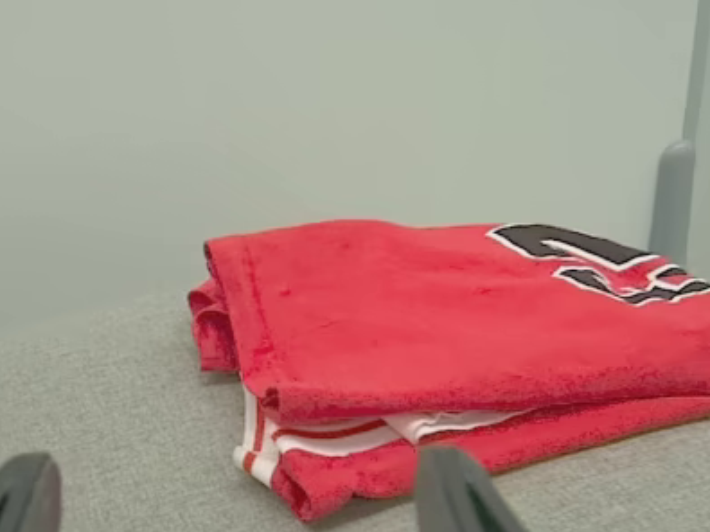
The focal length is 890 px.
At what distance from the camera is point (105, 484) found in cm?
29.8

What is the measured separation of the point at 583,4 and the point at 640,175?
0.196 meters

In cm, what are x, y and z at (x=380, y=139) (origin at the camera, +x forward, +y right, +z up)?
(85.9, 2.0, 11.4)

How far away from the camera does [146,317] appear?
42.0 centimetres

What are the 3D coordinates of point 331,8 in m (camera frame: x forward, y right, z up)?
(0.798, -0.023, 0.215)

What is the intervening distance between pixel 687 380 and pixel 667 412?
0.054 ft

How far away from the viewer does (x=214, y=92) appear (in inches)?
30.53

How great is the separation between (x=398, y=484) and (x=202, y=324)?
0.122 m

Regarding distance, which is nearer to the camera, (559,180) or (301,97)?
(301,97)

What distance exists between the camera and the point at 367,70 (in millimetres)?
831

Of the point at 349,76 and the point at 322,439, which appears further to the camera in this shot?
the point at 349,76

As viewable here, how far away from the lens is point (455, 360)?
32.4cm

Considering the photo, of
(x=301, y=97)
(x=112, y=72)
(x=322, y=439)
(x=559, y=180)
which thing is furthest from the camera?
(x=559, y=180)

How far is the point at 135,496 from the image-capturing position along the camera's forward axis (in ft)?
0.958

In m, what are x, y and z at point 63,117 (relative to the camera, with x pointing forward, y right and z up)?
(0.724, -0.238, 0.122)

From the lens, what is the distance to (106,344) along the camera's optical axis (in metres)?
0.400

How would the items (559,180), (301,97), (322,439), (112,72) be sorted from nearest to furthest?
1. (322,439)
2. (112,72)
3. (301,97)
4. (559,180)

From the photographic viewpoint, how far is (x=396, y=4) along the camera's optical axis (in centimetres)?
82.3

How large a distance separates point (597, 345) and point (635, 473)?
0.167 feet

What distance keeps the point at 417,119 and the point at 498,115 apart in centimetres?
8.5

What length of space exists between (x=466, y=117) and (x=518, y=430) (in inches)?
24.01

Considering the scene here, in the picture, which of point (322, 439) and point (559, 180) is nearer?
point (322, 439)

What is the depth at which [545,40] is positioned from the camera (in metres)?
0.899
